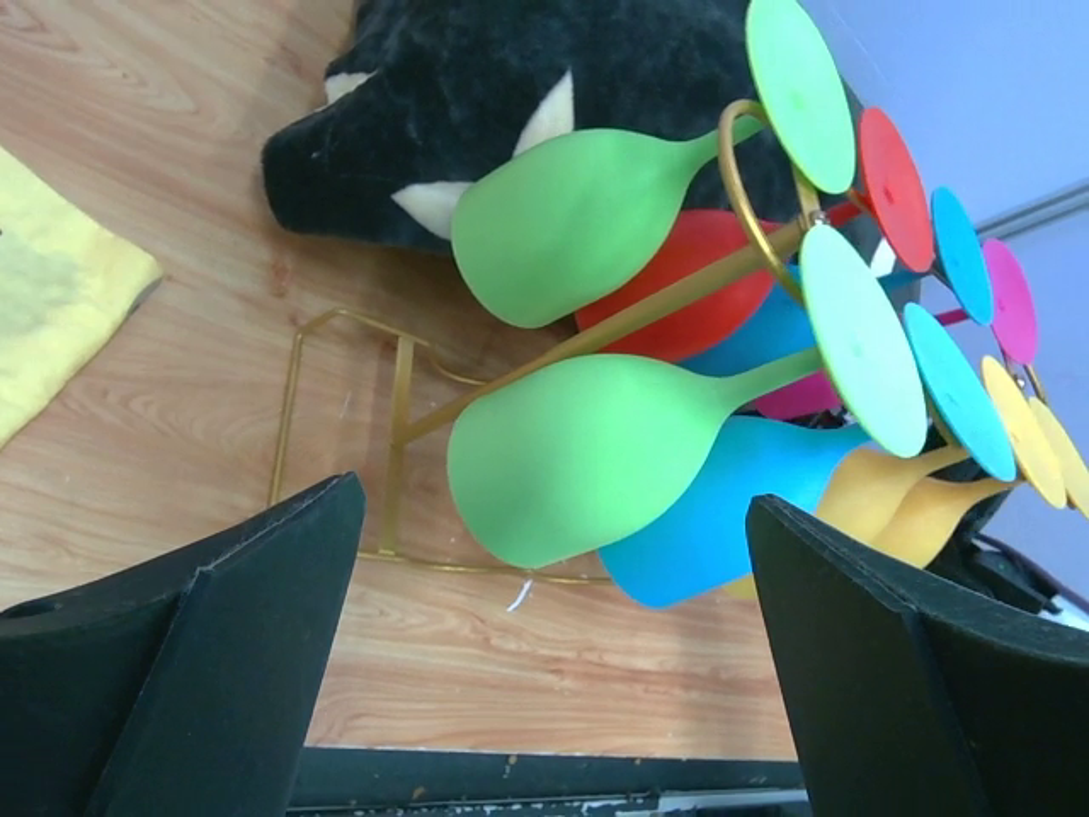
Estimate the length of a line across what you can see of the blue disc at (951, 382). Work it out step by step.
Real size: about 7.2 cm
Endpoints: (907, 307), (1008, 480)
Apparent size = sqrt((1008 - 907)^2 + (480 - 307)^2) = 200 px
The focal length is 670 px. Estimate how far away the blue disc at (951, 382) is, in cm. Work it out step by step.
Distance from the camera = focal length * real size / apparent size = 670 * 7.2 / 200 = 24.1 cm
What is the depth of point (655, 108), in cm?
44.3
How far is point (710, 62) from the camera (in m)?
0.45
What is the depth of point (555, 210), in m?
0.29
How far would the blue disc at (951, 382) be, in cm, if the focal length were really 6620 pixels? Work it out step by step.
Distance from the camera = focal length * real size / apparent size = 6620 * 7.2 / 200 = 238.3 cm
